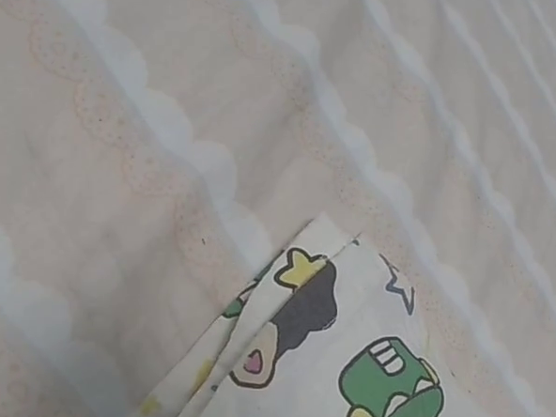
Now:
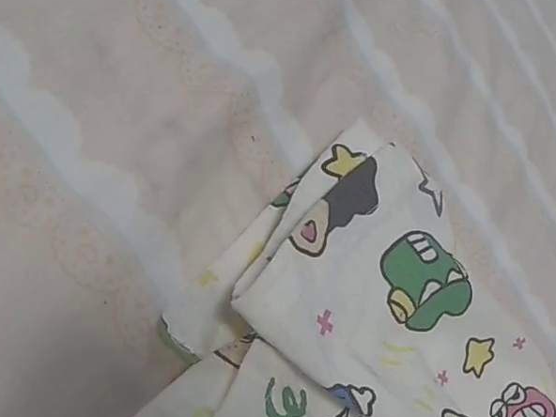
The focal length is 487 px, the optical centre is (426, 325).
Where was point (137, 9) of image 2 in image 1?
[75, 101]
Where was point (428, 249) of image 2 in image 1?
[394, 359]
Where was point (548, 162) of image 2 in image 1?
[538, 228]
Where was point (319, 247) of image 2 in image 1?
[266, 377]
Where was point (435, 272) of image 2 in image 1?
[401, 384]
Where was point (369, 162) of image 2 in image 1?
[328, 267]
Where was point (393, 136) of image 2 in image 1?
[361, 228]
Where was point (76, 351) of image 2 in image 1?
out of view
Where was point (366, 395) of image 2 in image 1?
out of view
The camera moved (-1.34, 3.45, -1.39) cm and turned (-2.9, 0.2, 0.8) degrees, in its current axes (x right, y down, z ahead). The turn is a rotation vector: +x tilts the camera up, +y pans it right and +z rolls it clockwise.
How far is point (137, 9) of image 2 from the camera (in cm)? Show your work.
In image 1: (75, 101)
Lens distortion: too large to triangulate
Depth ≈ 14.0 cm
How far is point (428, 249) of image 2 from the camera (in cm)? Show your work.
In image 1: (394, 359)
Lens distortion: small
With the camera's turn undone = (394, 359) rotated by (2.9, -0.2, -0.8) degrees = (393, 335)
Parallax in y = 335 - 249 = 86 px
Pixels from centre = 335 - 325 = 10 px
Depth = (focal length * move down - pixels from centre * move ahead) / parallax = (487 * 3.45 - 10 * (-1.39)) / 86 = (1680.15 - (-13.9)) / 86 = 1694.05 / 86 = 19.7 cm
